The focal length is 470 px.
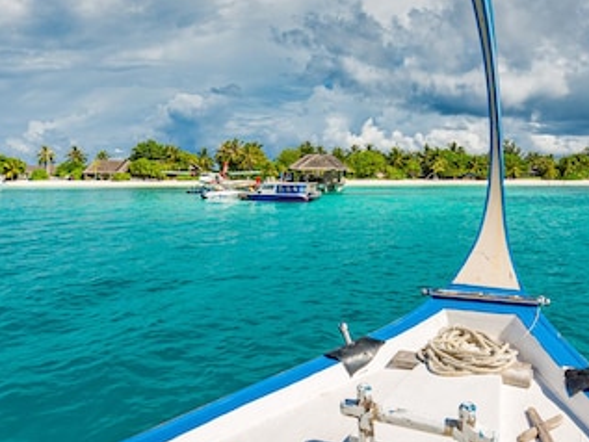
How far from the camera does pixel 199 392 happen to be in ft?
29.9

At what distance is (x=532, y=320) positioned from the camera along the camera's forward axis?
7380 millimetres

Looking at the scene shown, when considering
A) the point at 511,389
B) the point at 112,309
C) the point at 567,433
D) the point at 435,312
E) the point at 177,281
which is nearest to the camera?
the point at 567,433

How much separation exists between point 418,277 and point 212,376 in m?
10.8

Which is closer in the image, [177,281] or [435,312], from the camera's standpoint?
[435,312]

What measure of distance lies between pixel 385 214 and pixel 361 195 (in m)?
28.2

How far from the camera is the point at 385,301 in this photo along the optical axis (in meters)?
14.9

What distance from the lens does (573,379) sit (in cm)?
504

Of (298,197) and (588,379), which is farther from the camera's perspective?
(298,197)

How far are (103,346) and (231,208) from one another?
139ft

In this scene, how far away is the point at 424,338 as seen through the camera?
290 inches

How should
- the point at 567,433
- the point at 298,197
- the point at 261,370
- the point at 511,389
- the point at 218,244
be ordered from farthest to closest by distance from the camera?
the point at 298,197, the point at 218,244, the point at 261,370, the point at 511,389, the point at 567,433

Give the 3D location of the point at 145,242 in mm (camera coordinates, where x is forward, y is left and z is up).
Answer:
(29164, 8892, -1190)

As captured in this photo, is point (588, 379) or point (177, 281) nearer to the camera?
point (588, 379)

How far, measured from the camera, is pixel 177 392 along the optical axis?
915 cm

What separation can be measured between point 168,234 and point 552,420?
97.9 feet

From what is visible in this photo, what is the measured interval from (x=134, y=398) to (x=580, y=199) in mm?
69333

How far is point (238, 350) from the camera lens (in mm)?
11211

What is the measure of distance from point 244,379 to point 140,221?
32.8 m

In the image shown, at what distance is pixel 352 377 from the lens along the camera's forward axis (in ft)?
19.6

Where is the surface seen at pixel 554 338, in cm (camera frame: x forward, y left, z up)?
(655, -371, -166)

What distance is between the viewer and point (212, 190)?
226ft

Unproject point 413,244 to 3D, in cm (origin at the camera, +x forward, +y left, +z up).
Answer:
(2717, -707, -131)
